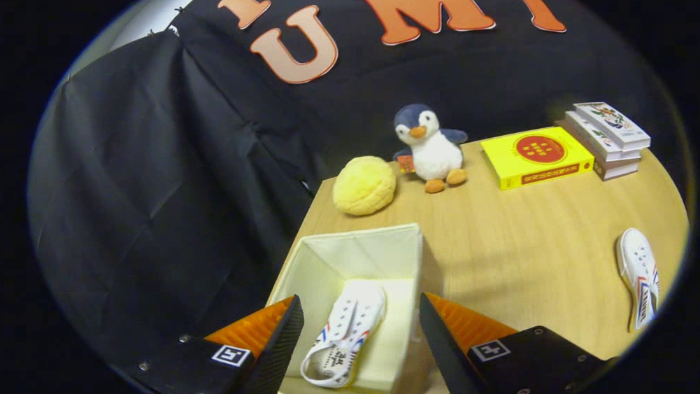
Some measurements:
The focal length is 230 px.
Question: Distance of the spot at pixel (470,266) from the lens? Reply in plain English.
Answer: Roughly 32.7 cm.

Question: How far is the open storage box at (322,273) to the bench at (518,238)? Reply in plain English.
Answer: 35.3 cm or so.

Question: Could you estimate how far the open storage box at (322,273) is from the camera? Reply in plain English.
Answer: 37.0 cm, roughly.

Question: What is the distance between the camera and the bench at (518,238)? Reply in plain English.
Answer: Close to 31.8 cm.

